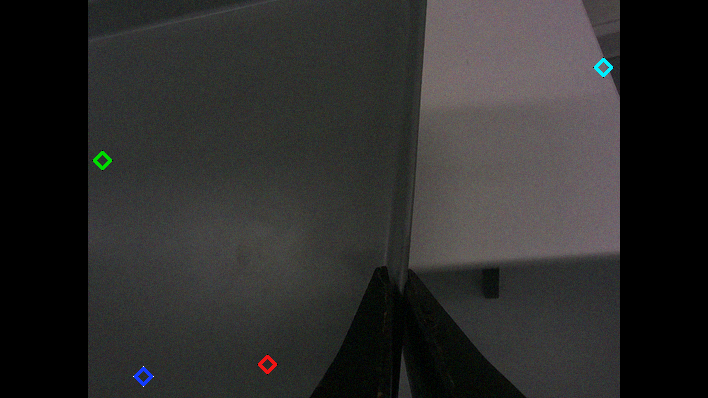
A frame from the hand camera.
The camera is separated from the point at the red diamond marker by 0.11 metres.
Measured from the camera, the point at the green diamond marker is 0.16 metres away.
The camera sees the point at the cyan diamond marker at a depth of 0.25 metres.
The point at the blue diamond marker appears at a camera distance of 0.12 metres.
